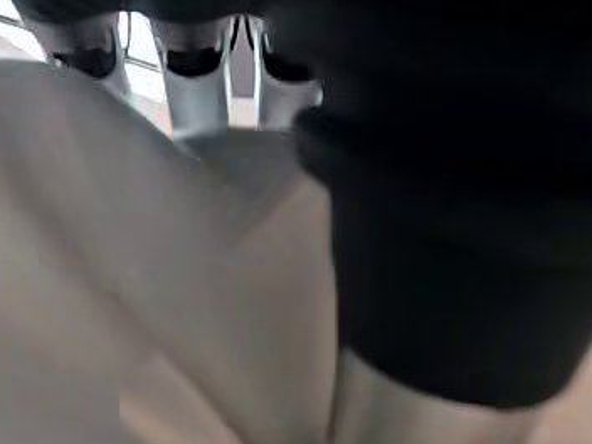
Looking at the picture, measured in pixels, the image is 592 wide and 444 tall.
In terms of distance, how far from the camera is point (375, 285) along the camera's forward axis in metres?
0.069

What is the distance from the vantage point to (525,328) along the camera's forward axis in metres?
0.065

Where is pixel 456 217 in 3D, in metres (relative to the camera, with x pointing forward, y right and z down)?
(0.059, 0.018, 0.000)

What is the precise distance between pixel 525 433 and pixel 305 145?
52 mm

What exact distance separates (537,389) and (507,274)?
0.020m

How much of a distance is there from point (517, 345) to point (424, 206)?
2.2 cm

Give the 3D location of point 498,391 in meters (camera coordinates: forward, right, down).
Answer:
(0.069, 0.026, 0.022)

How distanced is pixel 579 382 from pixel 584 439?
0.042 ft

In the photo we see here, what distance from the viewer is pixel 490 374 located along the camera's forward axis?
6.8cm

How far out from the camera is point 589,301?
0.214 feet

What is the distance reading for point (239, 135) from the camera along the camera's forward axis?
0.117 meters

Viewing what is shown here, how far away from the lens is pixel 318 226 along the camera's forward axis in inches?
4.20

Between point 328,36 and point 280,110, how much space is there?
0.080 metres

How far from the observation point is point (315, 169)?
0.068 m

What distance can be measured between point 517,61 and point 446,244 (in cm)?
2.0

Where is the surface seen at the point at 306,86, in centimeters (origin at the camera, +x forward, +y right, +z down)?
(13.5, 0.2, -3.5)

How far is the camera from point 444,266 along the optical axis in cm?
6.3

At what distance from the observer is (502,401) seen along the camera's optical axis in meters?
0.070
